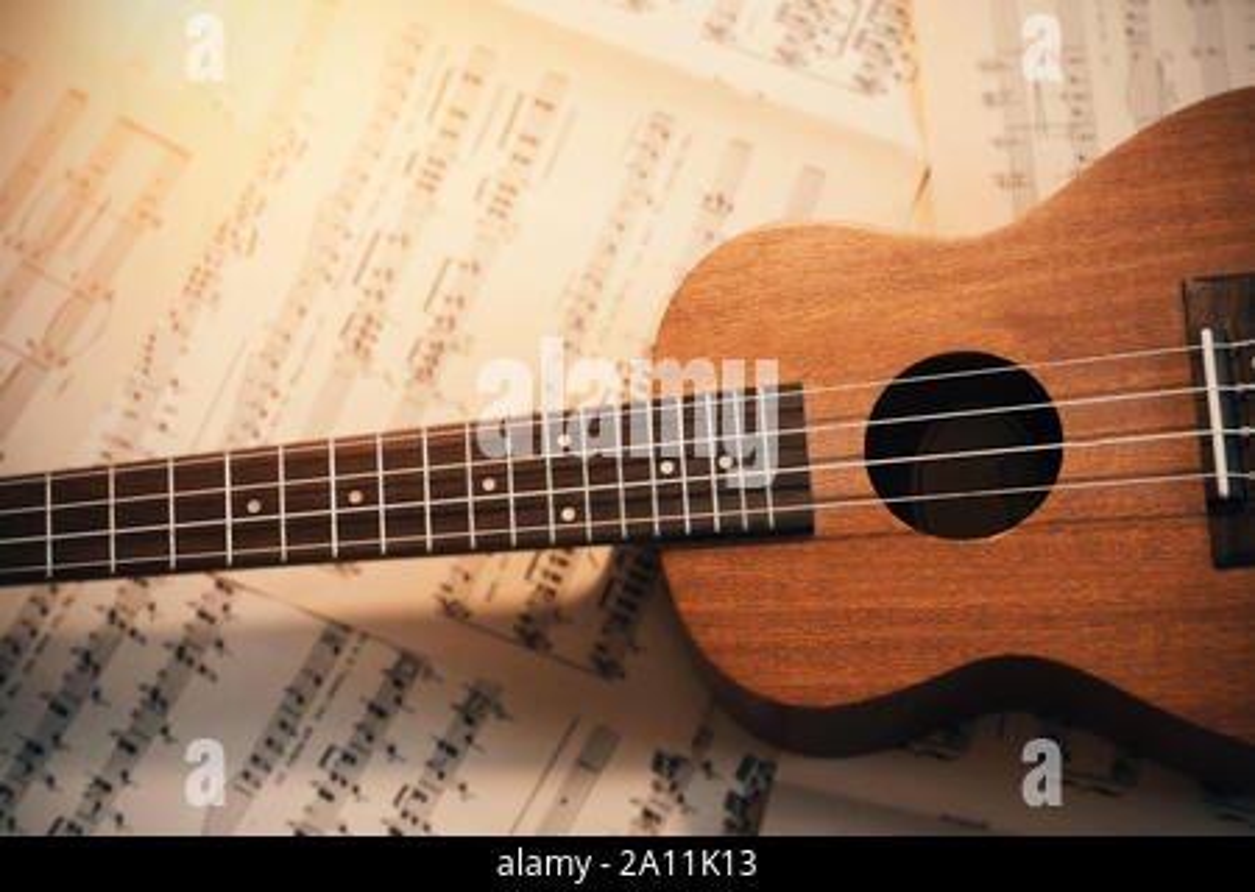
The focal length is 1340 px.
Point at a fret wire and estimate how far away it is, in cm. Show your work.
Position in the image: (765, 458)
Endpoints: (759, 386), (771, 528)
Span in the image = sqrt((771 - 759)**2 + (528 - 386)**2) = 143 px
Real span ~ 4.2 cm
Distance from the camera = focal length * real span / span in the image = 1340 * 4.2 / 143 = 39.4 cm
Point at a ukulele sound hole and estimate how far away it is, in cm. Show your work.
Position in the image: (949, 441)
Endpoints: (868, 461), (1061, 430)
Span in the image = sqrt((1061 - 868)**2 + (461 - 430)**2) = 195 px
Real span ~ 6.1 cm
Distance from the camera = focal length * real span / span in the image = 1340 * 6.1 / 195 = 41.9 cm
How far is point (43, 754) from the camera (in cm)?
48.0
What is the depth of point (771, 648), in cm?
38.9
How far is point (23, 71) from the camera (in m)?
0.505
